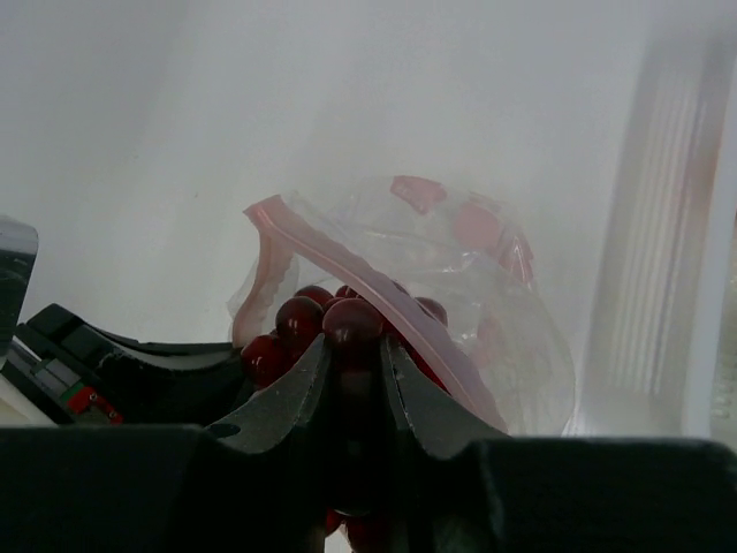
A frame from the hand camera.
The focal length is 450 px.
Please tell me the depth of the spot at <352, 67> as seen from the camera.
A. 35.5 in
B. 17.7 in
B
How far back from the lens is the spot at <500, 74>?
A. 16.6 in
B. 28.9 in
A
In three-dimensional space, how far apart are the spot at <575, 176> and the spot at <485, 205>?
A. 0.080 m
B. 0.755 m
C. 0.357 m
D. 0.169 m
A
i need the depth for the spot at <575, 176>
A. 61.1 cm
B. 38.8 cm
B
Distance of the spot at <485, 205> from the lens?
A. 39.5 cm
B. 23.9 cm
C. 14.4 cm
A
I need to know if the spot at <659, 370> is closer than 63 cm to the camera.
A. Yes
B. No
A
